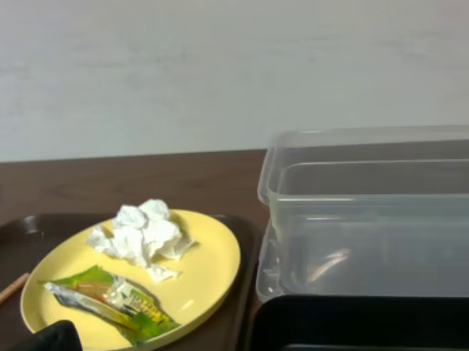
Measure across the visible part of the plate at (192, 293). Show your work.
Real size ≈ 17.9 cm
Opposite edges: (22, 308), (238, 264)
Size in the image = √((238 − 22)² + (308 − 264)²) = 220 px
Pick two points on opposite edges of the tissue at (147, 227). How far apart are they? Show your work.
Real size ≈ 6.3 cm
Opposite edges: (130, 261), (161, 201)
Size in the image = √((161 − 130)² + (261 − 201)²) = 68 px
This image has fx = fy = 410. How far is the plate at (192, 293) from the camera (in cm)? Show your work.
Distance from the camera = focal length × real size ÷ size in the image = 410 × 17.9 ÷ 220 = 33.4 cm
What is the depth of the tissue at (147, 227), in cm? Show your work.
Distance from the camera = focal length × real size ÷ size in the image = 410 × 6.3 ÷ 68 = 38.0 cm
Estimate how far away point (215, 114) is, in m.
0.599
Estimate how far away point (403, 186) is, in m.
0.411
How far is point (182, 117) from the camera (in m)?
0.602
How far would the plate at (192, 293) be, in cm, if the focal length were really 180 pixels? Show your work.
Distance from the camera = focal length × real size ÷ size in the image = 180 × 17.9 ÷ 220 = 14.6 cm
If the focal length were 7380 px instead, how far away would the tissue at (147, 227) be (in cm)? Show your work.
Distance from the camera = focal length × real size ÷ size in the image = 7380 × 6.3 ÷ 68 = 683.7 cm
